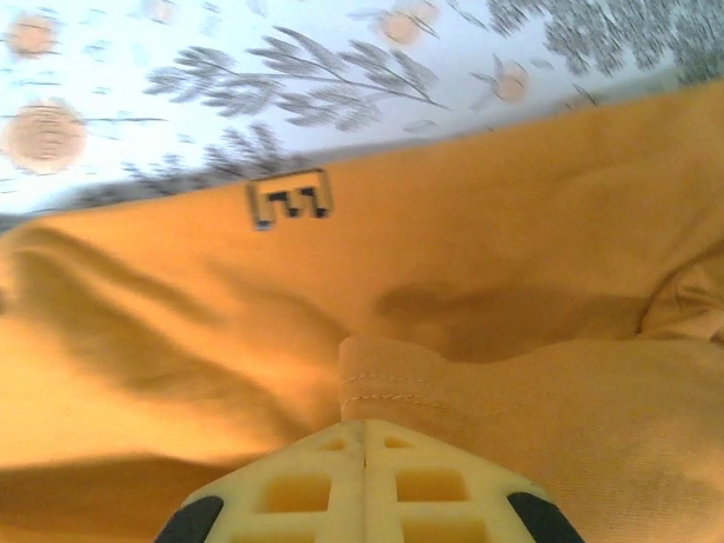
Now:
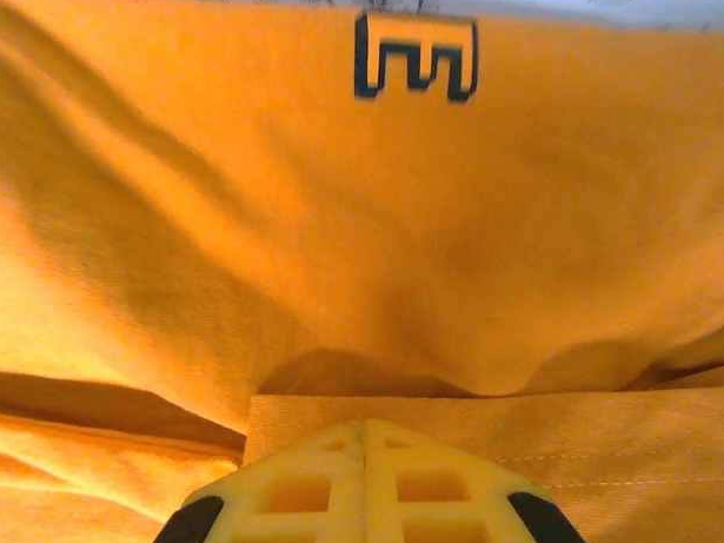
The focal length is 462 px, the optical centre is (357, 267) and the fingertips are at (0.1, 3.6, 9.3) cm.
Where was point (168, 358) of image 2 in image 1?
[166, 423]
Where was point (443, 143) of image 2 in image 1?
[321, 243]
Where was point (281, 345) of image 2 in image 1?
[245, 401]
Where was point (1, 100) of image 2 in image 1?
[46, 281]
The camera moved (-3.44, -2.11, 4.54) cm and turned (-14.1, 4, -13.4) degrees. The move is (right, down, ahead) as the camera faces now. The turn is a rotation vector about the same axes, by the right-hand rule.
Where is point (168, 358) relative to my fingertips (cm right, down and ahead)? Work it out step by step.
Same point in image 1: (166, 423)
Lens distortion: small
Corrected for the turn = (166, 423) rotated by (14.1, -4, 13.4) degrees = (118, 257)
Parallax in y = 257 − 358 = -101 px
Pixels from centre = 257 − 267 = -10 px
Depth = (focal length × move down − pixels from centre × move ahead) ÷ parallax = (462 × (-2.11) − (-10) × 4.54) ÷ (-101) = (-974.82 − (-45.4)) ÷ (-101) = -929.42 ÷ (-101) = 9.2 cm
Right of the camera = (x − centre x) × depth ÷ focal length = (168 − 357) × 9.2 ÷ 462 = -3.8 cm
Down from the camera = (y − centre y) × depth ÷ focal length = (358 − 267) × 9.2 ÷ 462 = 1.8 cm
From the fingertips = (right, down, depth) − fingertips = (-3.8, 1.8, 9.2) − (0.1, 3.6, 9.3) = (-3.9, -1.8, -0.1) cm
Would the fingertips close on that exact spot? maybe
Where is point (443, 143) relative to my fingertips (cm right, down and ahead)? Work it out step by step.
Same point in image 1: (321, 243)
Lens distortion: small
Corrected for the turn = (321, 243) rotated by (14.1, -4, 13.4) degrees = (307, 113)
Parallax in x = 307 − 443 = -136 px
Pixels from centre = 307 − 357 = -50 px
Depth = (focal length × move right − pixels from centre × move ahead) ÷ parallax = (462 × (-3.44) − (-50) × 4.54) ÷ (-136) = (-1589.28 − (-227)) ÷ (-136) = -1362.28 ÷ (-136) = 10.0 cm
Right of the camera = (x − centre x) × depth ÷ focal length = (443 − 357) × 10.0 ÷ 462 = 1.9 cm
Down from the camera = (y − centre y) × depth ÷ focal length = (143 − 267) × 10.0 ÷ 462 = -2.7 cm
From the fingertips = (right, down, depth) − fingertips = (1.9, -2.7, 10.0) − (0.1, 3.6, 9.3) = (1.8, -6.3, 0.7) cm
Would the fingertips close on that exact spot? no
